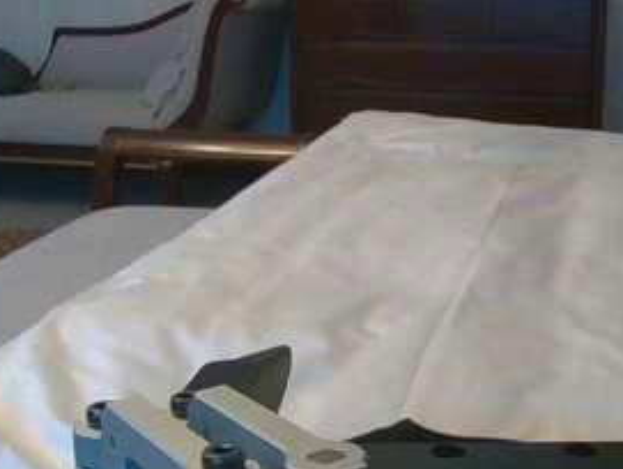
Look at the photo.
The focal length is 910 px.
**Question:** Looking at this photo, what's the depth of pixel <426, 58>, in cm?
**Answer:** 315.6 cm.

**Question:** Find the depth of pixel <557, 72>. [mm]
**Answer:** 3039 mm.

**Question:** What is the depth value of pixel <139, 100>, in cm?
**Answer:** 352.0 cm.

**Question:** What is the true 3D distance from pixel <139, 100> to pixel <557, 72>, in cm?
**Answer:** 156.8 cm.

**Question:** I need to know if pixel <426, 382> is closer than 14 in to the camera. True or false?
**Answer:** False.

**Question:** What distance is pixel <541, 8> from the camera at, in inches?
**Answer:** 117.9 in.

